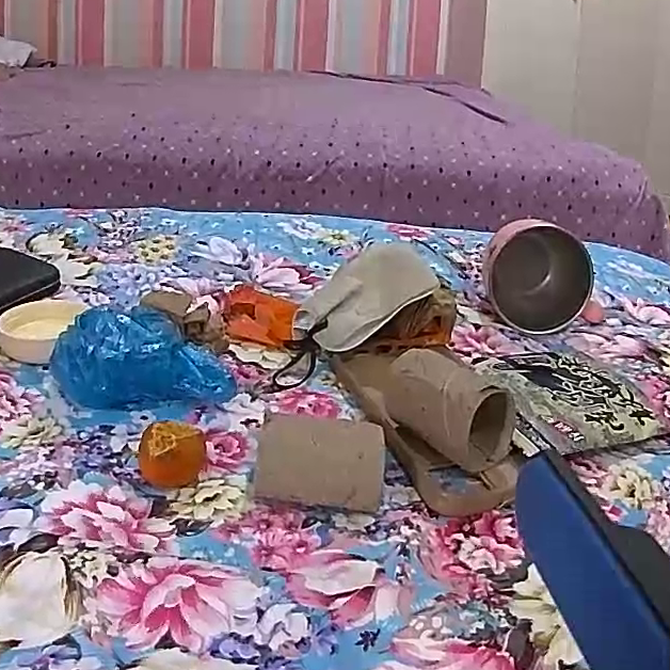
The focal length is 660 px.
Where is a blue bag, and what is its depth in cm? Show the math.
Pixel: (134, 362)
Edges: (49, 360), (216, 356)
Span in pixels = sqrt((216 - 49)^2 + (360 - 356)^2) = 167 px
Actual span: about 8.6 cm
Distance from the camera = focal length * actual span / span in pixels = 660 * 8.6 / 167 = 34.0 cm
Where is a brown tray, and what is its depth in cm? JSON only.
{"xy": [428, 463], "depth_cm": 29.8}
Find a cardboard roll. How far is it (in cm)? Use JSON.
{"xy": [320, 465], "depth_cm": 26.7}
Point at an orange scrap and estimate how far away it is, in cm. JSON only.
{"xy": [170, 455], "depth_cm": 27.1}
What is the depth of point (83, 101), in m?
1.554
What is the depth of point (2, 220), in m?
0.589
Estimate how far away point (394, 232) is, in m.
0.566
